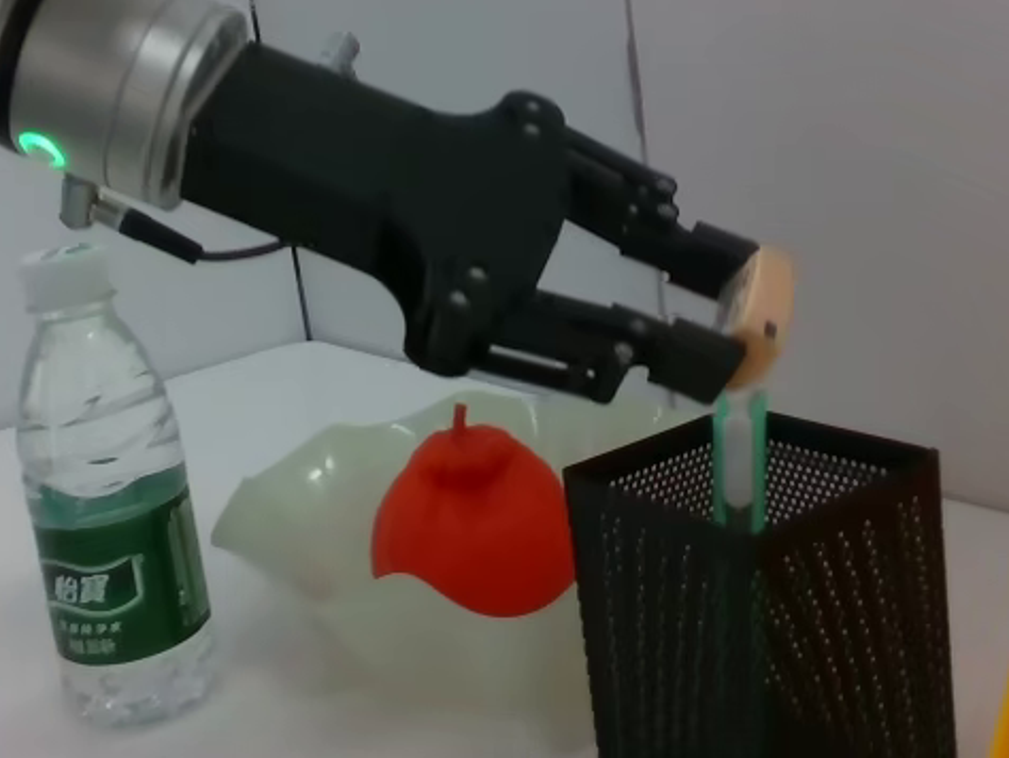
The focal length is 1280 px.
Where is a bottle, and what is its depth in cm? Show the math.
Position in the image: (111, 537)
Edges: (26, 498), (186, 470)
Apparent span = √((186 - 26)² + (498 - 470)²) = 162 px
Physical span ≈ 5.8 cm
Distance = focal length × physical span / apparent span = 1280 × 5.8 / 162 = 45.8 cm
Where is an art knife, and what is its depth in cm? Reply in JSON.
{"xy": [735, 460], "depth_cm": 37.9}
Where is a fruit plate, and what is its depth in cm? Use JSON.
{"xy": [307, 514], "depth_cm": 57.1}
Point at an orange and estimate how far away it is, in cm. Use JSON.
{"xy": [475, 514], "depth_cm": 50.4}
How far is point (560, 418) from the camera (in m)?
0.609
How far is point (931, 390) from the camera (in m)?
0.560
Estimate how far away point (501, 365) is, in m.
0.326
